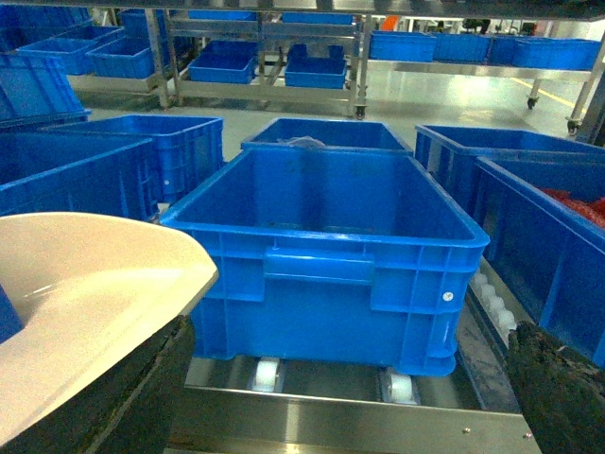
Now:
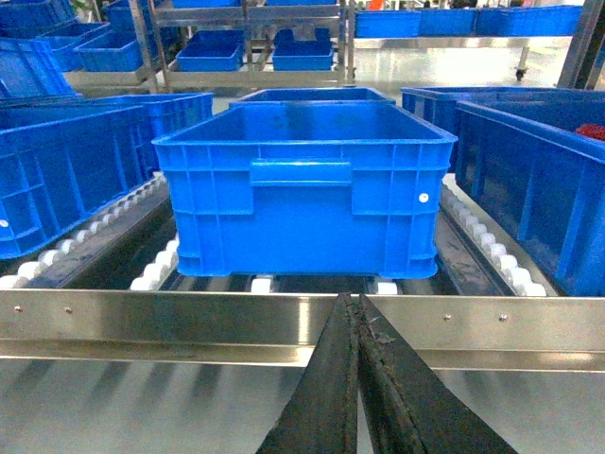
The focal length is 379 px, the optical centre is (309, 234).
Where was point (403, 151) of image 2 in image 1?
[430, 251]
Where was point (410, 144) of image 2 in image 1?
[439, 246]
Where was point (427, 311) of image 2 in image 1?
[446, 424]
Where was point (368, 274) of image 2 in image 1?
[381, 365]
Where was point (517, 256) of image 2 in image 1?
hidden
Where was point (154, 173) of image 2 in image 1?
[158, 207]
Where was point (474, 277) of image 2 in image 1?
[496, 384]
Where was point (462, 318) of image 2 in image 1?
[483, 432]
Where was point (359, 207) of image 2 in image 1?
[378, 302]
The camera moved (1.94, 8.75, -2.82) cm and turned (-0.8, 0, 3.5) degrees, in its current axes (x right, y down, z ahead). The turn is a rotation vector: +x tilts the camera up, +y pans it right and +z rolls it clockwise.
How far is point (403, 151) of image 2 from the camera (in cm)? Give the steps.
Match in image 1: (430, 251)
Lens distortion: small
Without the rotation = (430, 251) rotated by (0.8, 0, -3.5) degrees = (431, 238)
Disparity in y = 238 - 151 = 87 px
Pixels from centre = 238 - 234 = 4 px
Depth = (focal length × move down - pixels from centre × move ahead) / disparity = (379 × 8.75 - 4 × (-2.82)) / 87 = (3316.25 - (-11.28)) / 87 = 3327.53 / 87 = 38.2 cm
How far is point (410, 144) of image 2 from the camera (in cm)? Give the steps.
Match in image 1: (439, 246)
Lens distortion: small
Without the rotation = (439, 246) rotated by (0.8, 0, -3.5) degrees = (439, 233)
Disparity in y = 233 - 144 = 89 px
Pixels from centre = 233 - 234 = -1 px
Depth = (focal length × move down - pixels from centre × move ahead) / disparity = (379 × 8.75 - (-1) × (-2.82)) / 89 = (3316.25 - 2.82) / 89 = 3313.43 / 89 = 37.2 cm
